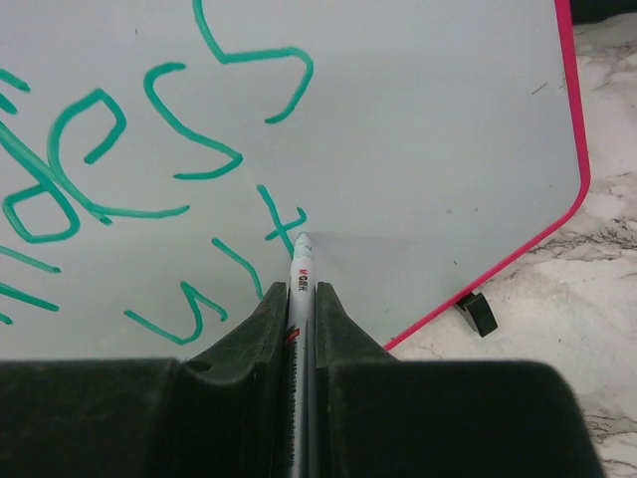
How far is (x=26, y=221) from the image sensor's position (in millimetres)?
134

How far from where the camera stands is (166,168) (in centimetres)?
14.0

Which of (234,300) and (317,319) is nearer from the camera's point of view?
(317,319)

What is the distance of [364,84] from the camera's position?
0.148 metres

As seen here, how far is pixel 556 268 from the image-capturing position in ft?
0.862

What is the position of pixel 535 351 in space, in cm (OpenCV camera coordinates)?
(14.3, 7.3, 25.7)

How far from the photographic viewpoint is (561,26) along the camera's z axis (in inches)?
6.44

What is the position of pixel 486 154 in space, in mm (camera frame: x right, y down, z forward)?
(81, -42, 190)

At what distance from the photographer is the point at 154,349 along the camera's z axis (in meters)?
0.188

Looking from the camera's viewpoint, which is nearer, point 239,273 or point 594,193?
point 239,273

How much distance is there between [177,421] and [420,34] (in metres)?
0.151

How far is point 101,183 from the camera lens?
13.5cm

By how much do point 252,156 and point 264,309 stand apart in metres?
0.063

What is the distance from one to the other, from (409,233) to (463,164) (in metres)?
0.043

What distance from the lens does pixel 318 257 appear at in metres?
0.189

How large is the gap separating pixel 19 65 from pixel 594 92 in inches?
13.05

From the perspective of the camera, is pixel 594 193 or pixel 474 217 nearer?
pixel 474 217

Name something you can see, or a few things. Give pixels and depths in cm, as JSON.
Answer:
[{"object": "marker", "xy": [301, 261], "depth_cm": 15.6}]
